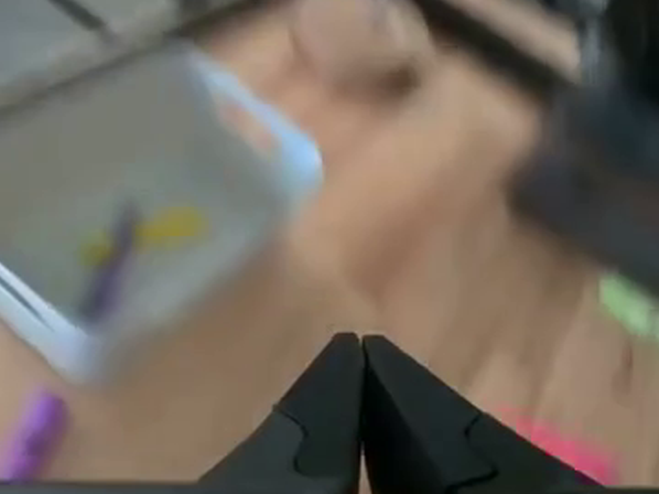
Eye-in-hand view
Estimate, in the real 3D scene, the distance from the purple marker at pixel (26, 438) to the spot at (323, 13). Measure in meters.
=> 0.451
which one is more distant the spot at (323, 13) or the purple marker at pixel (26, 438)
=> spot at (323, 13)
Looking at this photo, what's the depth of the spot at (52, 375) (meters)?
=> 0.320
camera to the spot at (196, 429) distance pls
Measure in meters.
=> 0.328
